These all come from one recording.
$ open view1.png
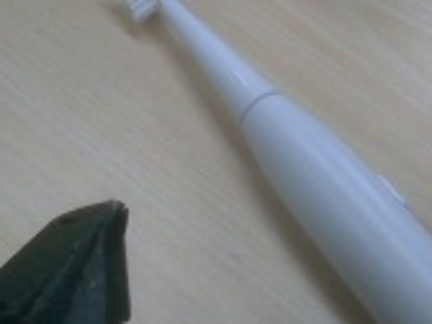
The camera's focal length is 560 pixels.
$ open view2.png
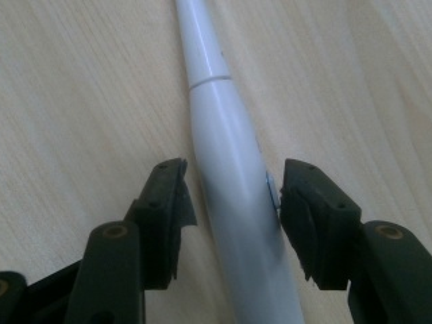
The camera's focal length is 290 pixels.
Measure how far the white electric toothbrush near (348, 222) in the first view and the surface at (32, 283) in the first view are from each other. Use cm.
8.9
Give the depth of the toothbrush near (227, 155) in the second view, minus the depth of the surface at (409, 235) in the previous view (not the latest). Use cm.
-4.8
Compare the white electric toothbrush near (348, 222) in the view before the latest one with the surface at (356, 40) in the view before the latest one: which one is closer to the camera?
white electric toothbrush near (348, 222) in the view before the latest one
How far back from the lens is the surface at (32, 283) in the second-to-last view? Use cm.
7.1
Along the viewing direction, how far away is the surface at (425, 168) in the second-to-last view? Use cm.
17.5
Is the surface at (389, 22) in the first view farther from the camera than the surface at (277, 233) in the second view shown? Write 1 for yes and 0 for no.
1
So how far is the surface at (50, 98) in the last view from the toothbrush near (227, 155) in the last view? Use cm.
7.8
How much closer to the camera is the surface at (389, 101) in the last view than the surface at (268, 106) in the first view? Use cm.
3.1
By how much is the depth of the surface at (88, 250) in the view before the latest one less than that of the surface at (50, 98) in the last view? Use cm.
3.2
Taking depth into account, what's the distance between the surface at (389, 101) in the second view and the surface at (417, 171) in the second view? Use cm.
3.4
